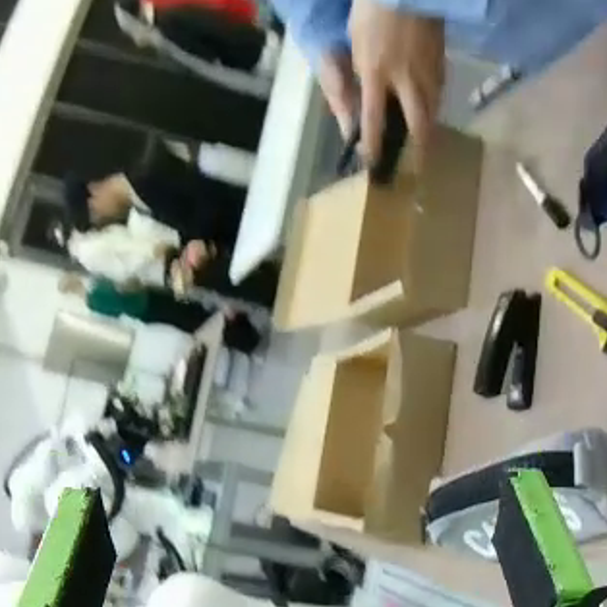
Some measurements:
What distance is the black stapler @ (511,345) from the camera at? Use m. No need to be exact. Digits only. 0.67
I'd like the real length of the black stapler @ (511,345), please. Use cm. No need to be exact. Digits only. 10
